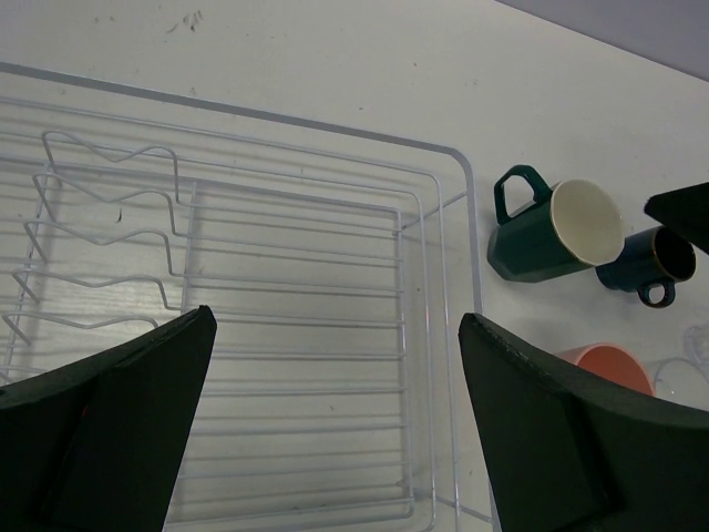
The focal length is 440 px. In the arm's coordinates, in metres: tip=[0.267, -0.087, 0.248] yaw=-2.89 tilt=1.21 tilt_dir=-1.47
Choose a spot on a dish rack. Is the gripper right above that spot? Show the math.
Dish rack: pixel (291, 224)
Where the gripper would land: (247, 367)
Gap right in the image ≈ 0.031 m
Gap up in the image ≈ 0.132 m
Image right, in the arm's axes = (cos(yaw), sin(yaw)) = (cos(-2.89), sin(-2.89)) = (-0.969, -0.249)
Image up, in the arm's axes = (-sin(yaw), cos(yaw)) = (0.249, -0.969)
Move = gap right * image right + gap up * image up = 0.031 * (-0.969, -0.249) + 0.132 * (0.249, -0.969) = (0.003, -0.136) m
New position = tip + move = (0.267, -0.087) + (0.003, -0.136) = (0.270, -0.223) m
Length of the move = sqrt(0.003^2 + (-0.136)^2) = 0.136 m
Lined up (within 0.02 m)? 0.136 >= 0.02, so no
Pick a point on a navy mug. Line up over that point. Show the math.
Navy mug: pixel (644, 259)
Where the gripper would land: (247, 367)
Gap right in the image ≈ 0.395 m
Gap up in the image ≈ 0.119 m
Image right, in the arm's axes = (cos(yaw), sin(yaw)) = (cos(-2.89), sin(-2.89)) = (-0.969, -0.249)
Image up, in the arm's axes = (-sin(yaw), cos(yaw)) = (0.249, -0.969)
Move = gap right * image right + gap up * image up = 0.395 * (-0.969, -0.249) + 0.119 * (0.249, -0.969) = (-0.353, -0.214) m
New position = tip + move = (0.267, -0.087) + (-0.353, -0.214) = (-0.086, -0.301) m
Length of the move = sqrt((-0.353)^2 + (-0.214)^2) = 0.413 m
Lined up already (within 0.02 m)? 0.413 >= 0.02, so no
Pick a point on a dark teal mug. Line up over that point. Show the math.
Dark teal mug: pixel (577, 215)
Where the gripper would land: (247, 367)
Gap right in the image ≈ 0.286 m
Gap up in the image ≈ 0.144 m
Image right, in the arm's axes = (cos(yaw), sin(yaw)) = (cos(-2.89), sin(-2.89)) = (-0.969, -0.249)
Image up, in the arm's axes = (-sin(yaw), cos(yaw)) = (0.249, -0.969)
Move = gap right * image right + gap up * image up = 0.286 * (-0.969, -0.249) + 0.144 * (0.249, -0.969) = (-0.241, -0.211) m
New position = tip + move = (0.267, -0.087) + (-0.241, -0.211) = (0.026, -0.298) m
Length of the move = sqrt((-0.241)^2 + (-0.211)^2) = 0.320 m
Lined up already (within 0.02 m)? 0.320 >= 0.02, so no
